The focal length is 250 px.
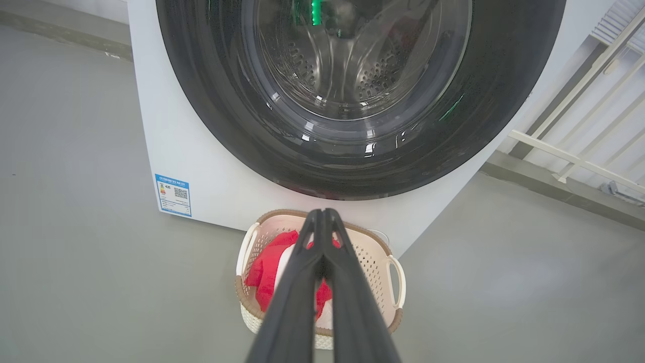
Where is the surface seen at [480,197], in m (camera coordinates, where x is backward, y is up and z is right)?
(-1.138, -0.111, 0.745)

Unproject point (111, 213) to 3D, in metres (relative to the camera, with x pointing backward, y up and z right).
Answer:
(-0.546, -0.090, -0.475)

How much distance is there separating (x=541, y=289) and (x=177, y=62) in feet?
3.844

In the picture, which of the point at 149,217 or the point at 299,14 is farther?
the point at 149,217

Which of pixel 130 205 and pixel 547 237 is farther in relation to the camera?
pixel 547 237

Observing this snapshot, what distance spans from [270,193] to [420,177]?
30.1cm

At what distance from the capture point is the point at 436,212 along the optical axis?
1.740 feet

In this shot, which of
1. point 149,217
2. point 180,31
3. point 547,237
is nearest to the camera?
point 180,31

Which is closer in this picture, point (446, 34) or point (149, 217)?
point (446, 34)

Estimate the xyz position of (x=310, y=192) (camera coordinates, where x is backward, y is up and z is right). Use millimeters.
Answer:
(-475, -36, -20)

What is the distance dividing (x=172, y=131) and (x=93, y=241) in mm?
292

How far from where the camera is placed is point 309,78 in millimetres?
414

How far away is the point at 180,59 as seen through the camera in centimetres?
34.5

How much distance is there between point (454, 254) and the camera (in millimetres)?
793

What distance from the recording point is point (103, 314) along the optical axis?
1.321 feet

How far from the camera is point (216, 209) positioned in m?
0.576

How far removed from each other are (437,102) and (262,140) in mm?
284

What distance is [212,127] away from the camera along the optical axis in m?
0.409

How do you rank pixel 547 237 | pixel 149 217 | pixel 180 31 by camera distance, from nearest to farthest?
pixel 180 31
pixel 149 217
pixel 547 237

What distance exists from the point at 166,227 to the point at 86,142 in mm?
385

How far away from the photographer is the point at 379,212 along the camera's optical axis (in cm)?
54.0

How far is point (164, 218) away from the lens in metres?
0.581

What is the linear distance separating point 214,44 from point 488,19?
14.12 inches
